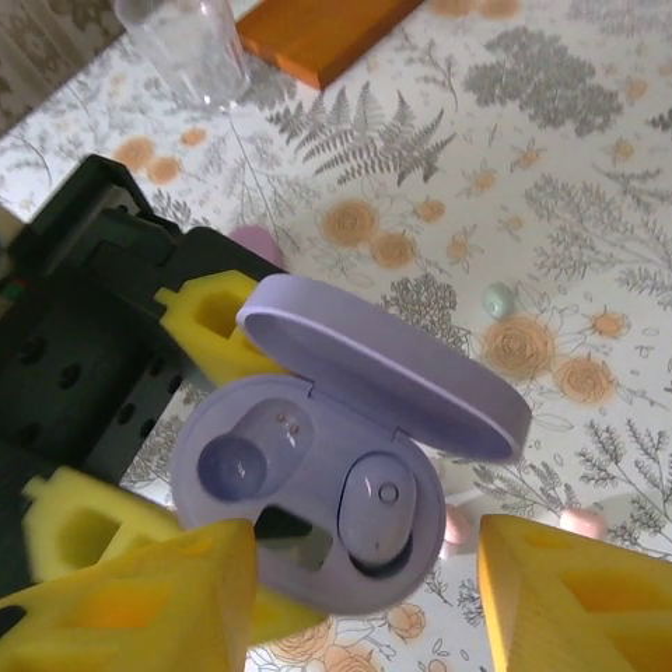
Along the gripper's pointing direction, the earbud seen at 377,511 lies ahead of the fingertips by 13 mm.
